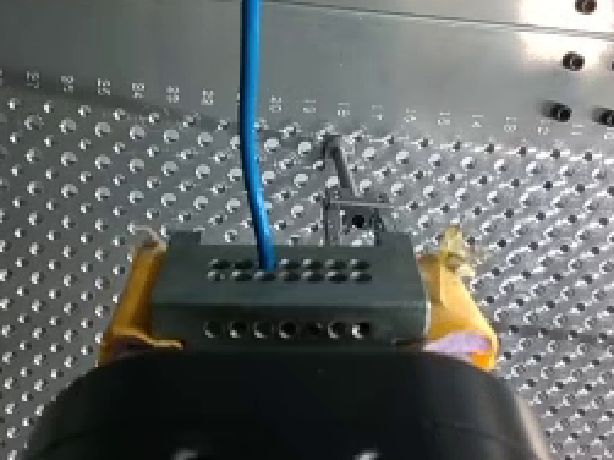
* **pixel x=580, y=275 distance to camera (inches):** 18.9
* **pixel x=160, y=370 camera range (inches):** 3.3
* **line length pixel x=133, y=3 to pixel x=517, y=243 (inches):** 10.8
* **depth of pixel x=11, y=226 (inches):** 17.7
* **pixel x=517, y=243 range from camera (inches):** 18.5
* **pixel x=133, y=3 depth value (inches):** 15.9
